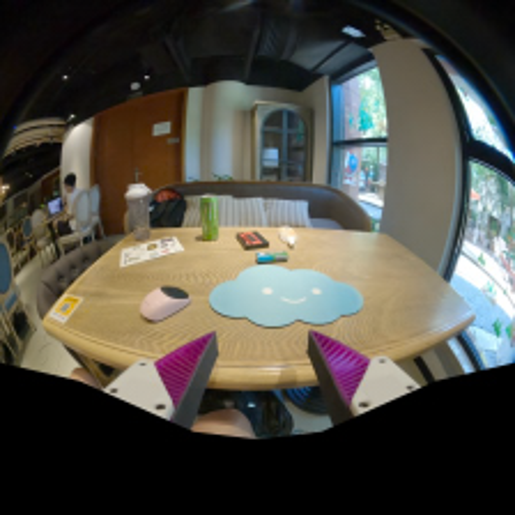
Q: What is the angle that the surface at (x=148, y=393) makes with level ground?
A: 25°
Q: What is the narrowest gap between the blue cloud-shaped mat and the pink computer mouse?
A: 0.039 m
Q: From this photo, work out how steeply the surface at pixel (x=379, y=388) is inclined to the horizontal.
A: 27°
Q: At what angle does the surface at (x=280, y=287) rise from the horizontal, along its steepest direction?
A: 1°
